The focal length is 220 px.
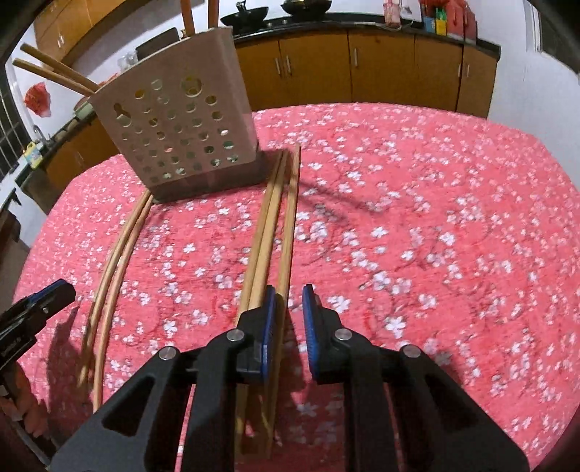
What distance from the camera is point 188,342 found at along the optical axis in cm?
12.4

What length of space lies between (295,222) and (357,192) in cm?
5.9

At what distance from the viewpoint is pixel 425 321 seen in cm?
10.9

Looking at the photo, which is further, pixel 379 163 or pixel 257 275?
pixel 379 163

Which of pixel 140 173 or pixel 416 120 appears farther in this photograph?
pixel 416 120

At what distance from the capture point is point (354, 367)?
0.198ft

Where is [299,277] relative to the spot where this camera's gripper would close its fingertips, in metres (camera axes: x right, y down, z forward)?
(0.005, -0.010, 0.012)

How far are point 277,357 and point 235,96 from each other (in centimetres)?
17.7

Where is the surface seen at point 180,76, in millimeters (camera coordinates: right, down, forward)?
(-77, -113, 115)

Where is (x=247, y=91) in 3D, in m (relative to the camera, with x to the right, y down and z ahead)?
(-0.249, -0.849, 1.108)

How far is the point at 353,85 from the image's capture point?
3.508ft

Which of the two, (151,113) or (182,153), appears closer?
(151,113)

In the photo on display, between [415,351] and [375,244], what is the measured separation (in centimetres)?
9.1

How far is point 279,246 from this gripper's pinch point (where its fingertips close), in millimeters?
43

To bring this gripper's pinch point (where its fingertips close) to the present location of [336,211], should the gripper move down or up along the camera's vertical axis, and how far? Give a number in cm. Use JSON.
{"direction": "up", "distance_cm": 5.5}

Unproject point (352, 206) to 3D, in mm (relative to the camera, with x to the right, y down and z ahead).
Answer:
(50, -23, 170)

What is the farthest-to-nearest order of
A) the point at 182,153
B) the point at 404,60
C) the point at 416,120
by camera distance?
the point at 404,60, the point at 416,120, the point at 182,153

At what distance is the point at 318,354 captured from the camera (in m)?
0.07

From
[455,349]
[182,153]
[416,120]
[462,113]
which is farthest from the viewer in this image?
[462,113]

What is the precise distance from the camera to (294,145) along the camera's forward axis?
23.6 centimetres

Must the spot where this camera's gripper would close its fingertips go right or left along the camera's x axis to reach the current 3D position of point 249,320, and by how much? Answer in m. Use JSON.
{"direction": "left", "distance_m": 0.018}

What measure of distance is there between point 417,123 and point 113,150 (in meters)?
1.95

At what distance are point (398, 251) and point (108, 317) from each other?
0.791 ft

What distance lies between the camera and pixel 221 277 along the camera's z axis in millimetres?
150

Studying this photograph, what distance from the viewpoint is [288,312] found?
12.9 cm

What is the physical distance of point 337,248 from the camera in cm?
15.0
